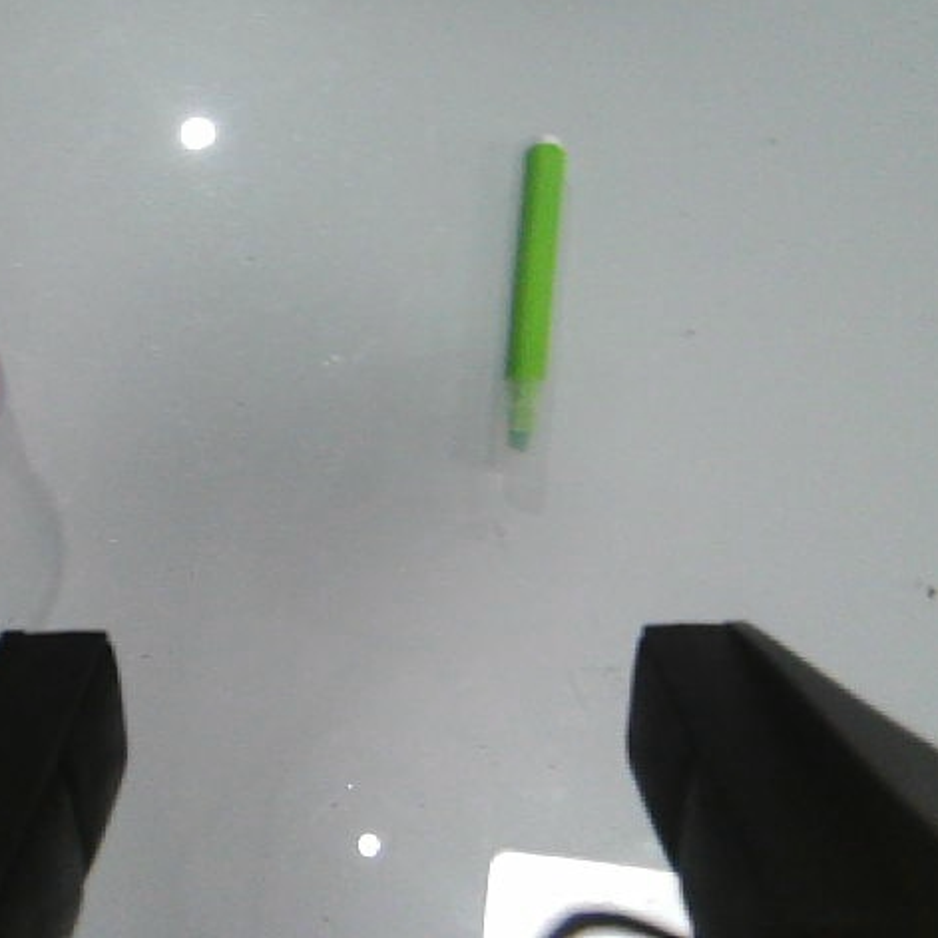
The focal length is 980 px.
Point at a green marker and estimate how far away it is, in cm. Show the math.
Pixel: (544, 162)
Edge pixels: (518, 449), (548, 136)
Size in the image = √((548 − 518)² + (449 − 136)²) = 314 px
True size ≈ 11.8 cm
Depth = focal length × true size / size in the image = 980 × 11.8 / 314 = 36.8 cm
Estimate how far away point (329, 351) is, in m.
0.38
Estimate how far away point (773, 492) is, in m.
0.35
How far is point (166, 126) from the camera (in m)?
0.40
